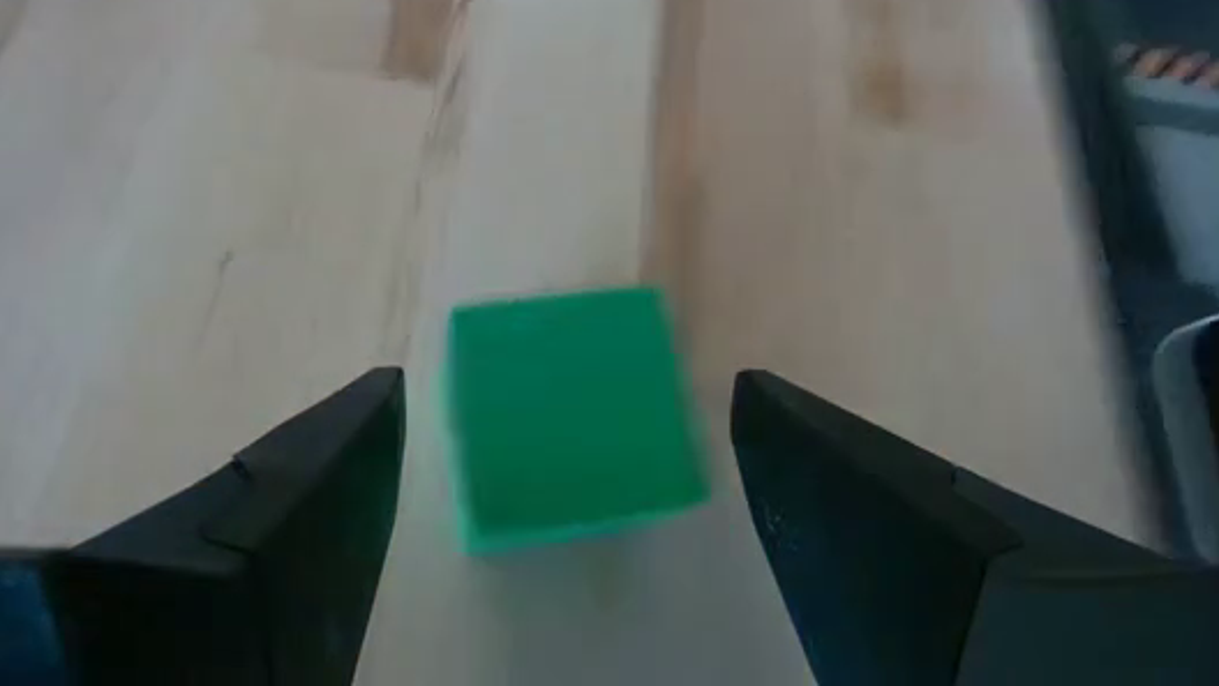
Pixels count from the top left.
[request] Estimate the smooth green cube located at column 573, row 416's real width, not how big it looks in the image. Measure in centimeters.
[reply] 3.3 centimeters
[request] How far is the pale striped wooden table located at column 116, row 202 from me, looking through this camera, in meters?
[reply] 0.134 meters
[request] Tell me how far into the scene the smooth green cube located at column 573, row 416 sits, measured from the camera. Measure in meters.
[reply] 0.099 meters
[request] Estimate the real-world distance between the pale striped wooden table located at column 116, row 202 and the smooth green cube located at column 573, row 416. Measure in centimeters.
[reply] 9.3 centimeters
